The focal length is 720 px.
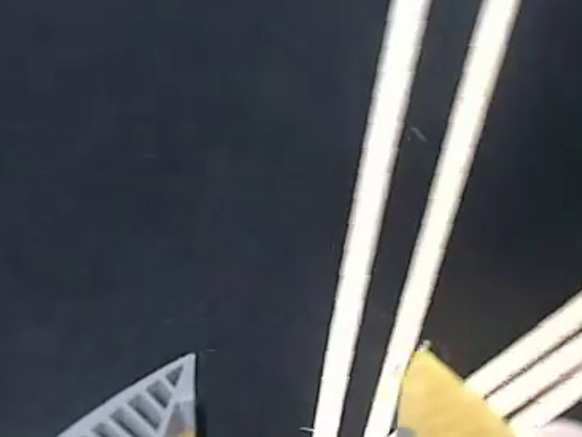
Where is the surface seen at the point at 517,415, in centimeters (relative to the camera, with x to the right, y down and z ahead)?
(6.3, 5.5, 20.0)

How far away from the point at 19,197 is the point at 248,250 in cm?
6.2

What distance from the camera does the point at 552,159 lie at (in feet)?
0.644

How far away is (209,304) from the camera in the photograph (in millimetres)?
194

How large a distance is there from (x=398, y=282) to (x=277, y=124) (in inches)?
2.11

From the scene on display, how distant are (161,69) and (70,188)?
39 millimetres

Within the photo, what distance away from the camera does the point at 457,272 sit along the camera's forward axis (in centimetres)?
19.8

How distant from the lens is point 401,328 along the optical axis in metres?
0.198

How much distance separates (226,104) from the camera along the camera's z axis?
0.189 meters

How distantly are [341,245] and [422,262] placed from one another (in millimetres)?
23

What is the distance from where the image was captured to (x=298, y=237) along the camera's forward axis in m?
0.194

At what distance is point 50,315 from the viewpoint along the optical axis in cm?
19.0

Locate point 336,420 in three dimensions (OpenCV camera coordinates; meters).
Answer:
(0.013, 0.057, 0.199)

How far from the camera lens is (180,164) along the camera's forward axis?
0.621ft

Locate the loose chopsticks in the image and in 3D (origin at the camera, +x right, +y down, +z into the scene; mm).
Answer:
(366, 216), at (20, 0, 193)
